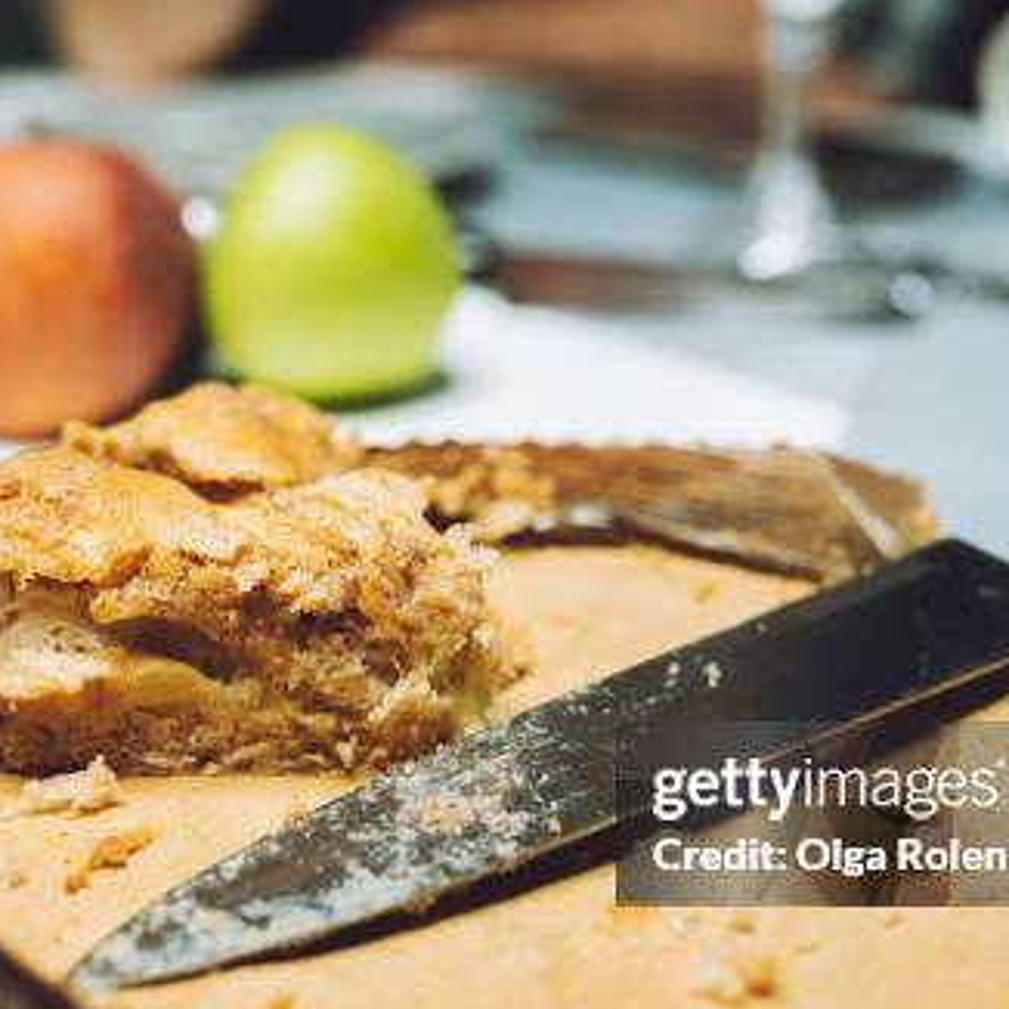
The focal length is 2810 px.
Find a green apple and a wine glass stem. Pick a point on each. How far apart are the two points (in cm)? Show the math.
Green apple: at (329, 267), depth ≈ 74.9 cm
Wine glass stem: at (787, 147), depth ≈ 90.0 cm
Offset in the image plane ≈ 15.2 cm
Depth offset = 90.0 − 74.9 = 15.1 cm
Total distance = √(offset in the image plane² + depth offset²) = √(15.2² + 15.1²) = 21.4 cm
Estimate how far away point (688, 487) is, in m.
0.619
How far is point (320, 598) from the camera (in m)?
0.535
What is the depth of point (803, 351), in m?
0.803
